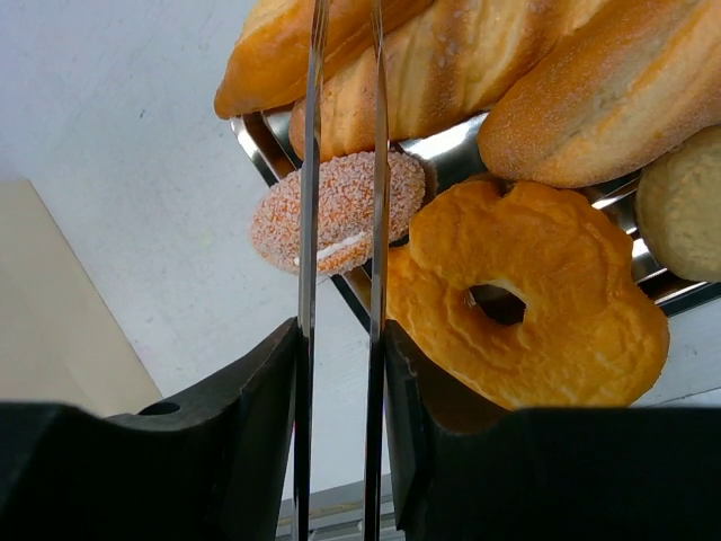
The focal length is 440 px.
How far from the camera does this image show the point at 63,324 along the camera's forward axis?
39.6cm

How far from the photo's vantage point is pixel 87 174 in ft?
1.275

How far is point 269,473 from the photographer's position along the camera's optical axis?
96 millimetres

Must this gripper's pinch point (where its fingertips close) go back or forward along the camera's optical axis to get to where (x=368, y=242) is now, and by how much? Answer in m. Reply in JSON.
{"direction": "forward", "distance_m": 0.092}

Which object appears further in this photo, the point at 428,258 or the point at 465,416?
the point at 428,258

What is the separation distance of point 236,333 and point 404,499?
0.313m

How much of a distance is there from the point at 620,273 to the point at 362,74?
15.5 cm

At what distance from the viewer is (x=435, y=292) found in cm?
23.6

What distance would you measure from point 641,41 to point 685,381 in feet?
0.585

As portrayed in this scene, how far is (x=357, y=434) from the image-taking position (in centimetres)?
34.8

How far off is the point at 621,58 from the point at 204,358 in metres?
0.370

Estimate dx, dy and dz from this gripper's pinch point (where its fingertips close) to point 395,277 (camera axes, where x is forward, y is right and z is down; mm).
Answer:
(100, 26, -16)

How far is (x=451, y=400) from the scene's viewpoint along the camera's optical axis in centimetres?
8.0

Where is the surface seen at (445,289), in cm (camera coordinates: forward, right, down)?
(23.4, 4.5, 0.6)

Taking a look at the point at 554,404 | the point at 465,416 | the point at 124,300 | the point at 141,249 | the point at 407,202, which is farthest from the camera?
the point at 124,300

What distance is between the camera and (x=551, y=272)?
201 millimetres

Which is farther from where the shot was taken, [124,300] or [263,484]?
[124,300]

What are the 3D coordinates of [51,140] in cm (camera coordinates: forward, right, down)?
(39.5, -28.1, -12.4)

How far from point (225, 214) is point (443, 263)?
186 mm

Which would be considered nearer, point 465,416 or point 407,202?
point 465,416

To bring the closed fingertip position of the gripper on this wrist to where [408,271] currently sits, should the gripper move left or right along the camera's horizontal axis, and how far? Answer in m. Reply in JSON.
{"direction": "right", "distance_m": 0.032}

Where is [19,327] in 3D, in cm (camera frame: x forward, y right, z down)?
(36.6, -28.7, 4.2)

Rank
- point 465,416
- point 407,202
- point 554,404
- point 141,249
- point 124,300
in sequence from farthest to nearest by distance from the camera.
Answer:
point 124,300, point 141,249, point 407,202, point 554,404, point 465,416

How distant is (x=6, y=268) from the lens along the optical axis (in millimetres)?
378

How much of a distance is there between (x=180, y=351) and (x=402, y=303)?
0.254m

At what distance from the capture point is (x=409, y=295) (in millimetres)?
246

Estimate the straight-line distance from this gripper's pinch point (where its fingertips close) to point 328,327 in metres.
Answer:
0.180
